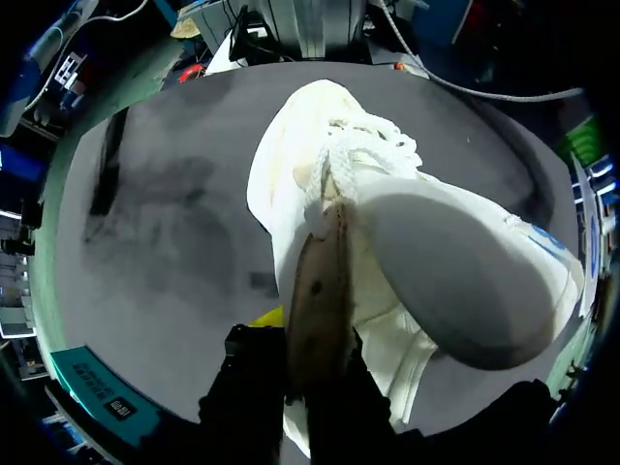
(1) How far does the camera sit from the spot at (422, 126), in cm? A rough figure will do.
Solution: about 22 cm
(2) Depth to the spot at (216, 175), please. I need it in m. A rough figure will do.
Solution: about 0.23 m
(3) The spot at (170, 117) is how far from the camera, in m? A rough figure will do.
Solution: about 0.26 m
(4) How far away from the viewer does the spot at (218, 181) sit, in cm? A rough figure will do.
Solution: about 23 cm
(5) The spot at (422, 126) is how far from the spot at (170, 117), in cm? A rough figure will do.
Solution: about 40 cm
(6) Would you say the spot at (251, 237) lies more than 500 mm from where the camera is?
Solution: no
